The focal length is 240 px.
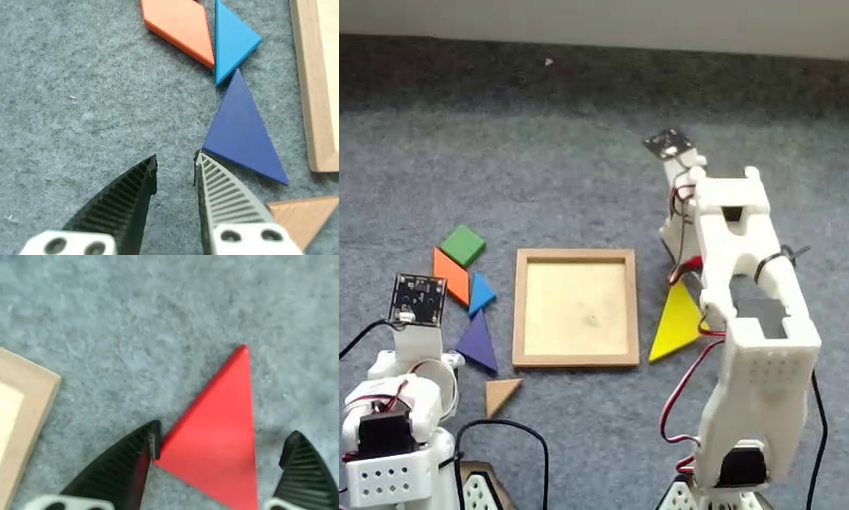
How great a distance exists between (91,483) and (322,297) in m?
0.113

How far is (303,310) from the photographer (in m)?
0.099

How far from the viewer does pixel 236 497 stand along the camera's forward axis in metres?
0.121

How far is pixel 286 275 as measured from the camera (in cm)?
9.5

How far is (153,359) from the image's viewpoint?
10.6 cm

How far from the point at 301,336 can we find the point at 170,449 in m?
0.076

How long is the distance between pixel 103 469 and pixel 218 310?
0.076 m

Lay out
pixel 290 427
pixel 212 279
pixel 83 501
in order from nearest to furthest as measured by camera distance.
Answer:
pixel 83 501 → pixel 212 279 → pixel 290 427

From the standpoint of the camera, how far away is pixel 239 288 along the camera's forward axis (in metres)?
0.096

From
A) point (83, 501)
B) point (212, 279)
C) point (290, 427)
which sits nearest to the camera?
point (83, 501)

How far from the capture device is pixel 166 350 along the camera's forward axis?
0.342 ft

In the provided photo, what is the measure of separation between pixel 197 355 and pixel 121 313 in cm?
3.7

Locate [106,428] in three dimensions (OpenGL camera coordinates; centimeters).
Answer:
(-3.4, -2.3, -11.7)

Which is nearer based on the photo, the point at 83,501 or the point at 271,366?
the point at 83,501

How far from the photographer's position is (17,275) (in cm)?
9.5

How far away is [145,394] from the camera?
111 mm

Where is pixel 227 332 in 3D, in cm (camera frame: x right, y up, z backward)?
(2.2, 2.1, -10.2)

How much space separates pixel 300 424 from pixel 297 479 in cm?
4.0

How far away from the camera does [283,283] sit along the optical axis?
3.78 inches

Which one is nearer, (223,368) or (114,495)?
(114,495)

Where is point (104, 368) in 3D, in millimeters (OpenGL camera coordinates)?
(-32, 6, -107)

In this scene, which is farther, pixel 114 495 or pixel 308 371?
pixel 308 371
